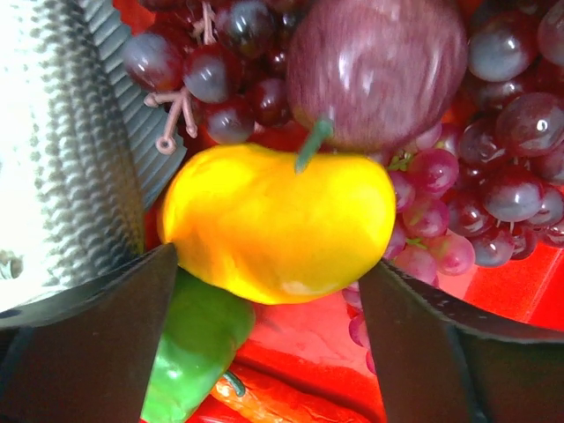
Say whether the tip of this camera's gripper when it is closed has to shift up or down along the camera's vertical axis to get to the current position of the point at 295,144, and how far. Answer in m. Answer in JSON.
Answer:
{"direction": "up", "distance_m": 0.050}

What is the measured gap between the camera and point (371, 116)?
0.336ft

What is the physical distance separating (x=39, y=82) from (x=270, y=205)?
81 mm

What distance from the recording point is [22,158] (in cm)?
10.4

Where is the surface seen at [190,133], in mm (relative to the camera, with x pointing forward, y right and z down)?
(140, -37, -33)

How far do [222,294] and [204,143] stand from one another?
0.075 meters

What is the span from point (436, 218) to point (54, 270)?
0.473ft

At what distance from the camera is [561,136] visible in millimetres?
112

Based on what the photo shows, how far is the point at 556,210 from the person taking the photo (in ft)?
0.453

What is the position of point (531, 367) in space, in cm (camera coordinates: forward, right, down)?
(4.7, 3.5, 2.1)

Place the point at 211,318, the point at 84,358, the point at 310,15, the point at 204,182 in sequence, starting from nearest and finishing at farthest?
the point at 84,358
the point at 310,15
the point at 204,182
the point at 211,318

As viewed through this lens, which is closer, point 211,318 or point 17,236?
point 17,236

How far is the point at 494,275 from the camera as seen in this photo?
0.619ft

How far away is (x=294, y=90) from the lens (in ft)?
0.362

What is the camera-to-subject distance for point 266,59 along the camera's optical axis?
13.3cm

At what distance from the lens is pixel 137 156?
0.444 ft

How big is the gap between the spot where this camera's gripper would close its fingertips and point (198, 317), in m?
0.046

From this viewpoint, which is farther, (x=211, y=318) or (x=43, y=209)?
(x=211, y=318)

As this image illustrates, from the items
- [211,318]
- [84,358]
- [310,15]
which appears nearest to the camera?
[84,358]

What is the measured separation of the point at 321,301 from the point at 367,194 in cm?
11.8

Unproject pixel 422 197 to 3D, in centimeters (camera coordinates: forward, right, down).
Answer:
(14.1, 5.8, -0.7)

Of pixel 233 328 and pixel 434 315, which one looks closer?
pixel 434 315

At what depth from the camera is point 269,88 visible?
0.140m

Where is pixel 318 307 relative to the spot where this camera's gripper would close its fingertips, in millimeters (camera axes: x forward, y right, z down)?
(61, 29, 39)

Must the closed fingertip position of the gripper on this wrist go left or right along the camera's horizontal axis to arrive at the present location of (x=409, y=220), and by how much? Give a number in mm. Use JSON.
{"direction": "right", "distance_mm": 59}

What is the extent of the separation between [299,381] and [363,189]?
174 millimetres

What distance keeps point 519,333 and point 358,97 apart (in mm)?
71
